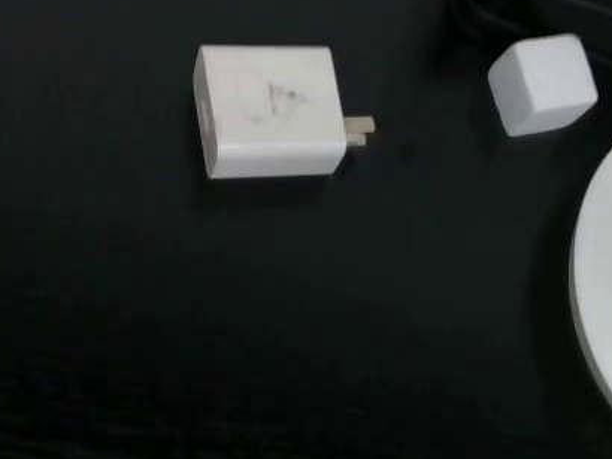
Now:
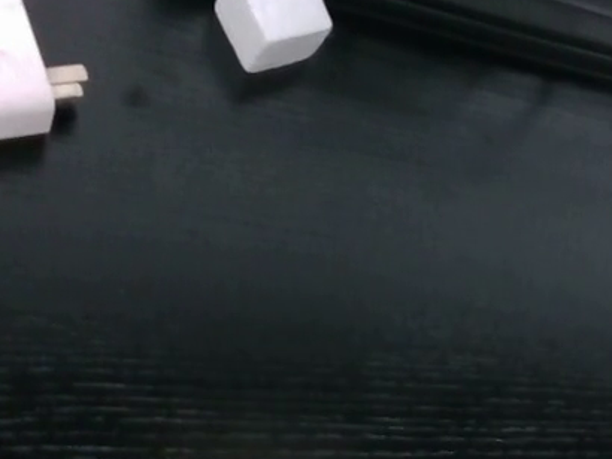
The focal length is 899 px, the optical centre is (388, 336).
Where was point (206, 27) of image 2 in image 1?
[474, 92]
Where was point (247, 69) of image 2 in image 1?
[509, 133]
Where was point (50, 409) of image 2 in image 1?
[299, 423]
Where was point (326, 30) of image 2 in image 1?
[591, 103]
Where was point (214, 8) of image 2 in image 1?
[487, 75]
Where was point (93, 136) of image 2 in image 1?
[367, 181]
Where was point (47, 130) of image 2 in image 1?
[331, 172]
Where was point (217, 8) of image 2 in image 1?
[490, 75]
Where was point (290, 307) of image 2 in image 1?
[520, 362]
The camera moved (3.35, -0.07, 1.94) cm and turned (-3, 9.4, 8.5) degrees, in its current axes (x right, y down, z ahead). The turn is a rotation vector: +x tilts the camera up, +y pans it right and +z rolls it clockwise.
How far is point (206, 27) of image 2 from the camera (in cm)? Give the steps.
Same point in image 1: (474, 92)
Lens distortion: small
With the camera's turn undone = (474, 92) rotated by (3, -9.4, -8.5) degrees = (286, 41)
Disparity in x = 286 - 206 = 80 px
Pixels from centre = 286 - 388 = -102 px
Depth = (focal length * move right - pixels from centre * move ahead) / disparity = (899 * 3.35 - (-102) * 1.94) / 80 = (3011.65 - (-197.88)) / 80 = 3209.53 / 80 = 40.1 cm
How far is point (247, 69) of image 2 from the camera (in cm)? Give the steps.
Same point in image 1: (509, 133)
Lens distortion: small
With the camera's turn undone = (509, 133) rotated by (3, -9.4, -8.5) degrees = (327, 79)
Disparity in x = 327 - 247 = 80 px
Pixels from centre = 327 - 388 = -61 px
Depth = (focal length * move right - pixels from centre * move ahead) / disparity = (899 * 3.35 - (-61) * 1.94) / 80 = (3011.65 - (-118.34)) / 80 = 3129.99 / 80 = 39.1 cm
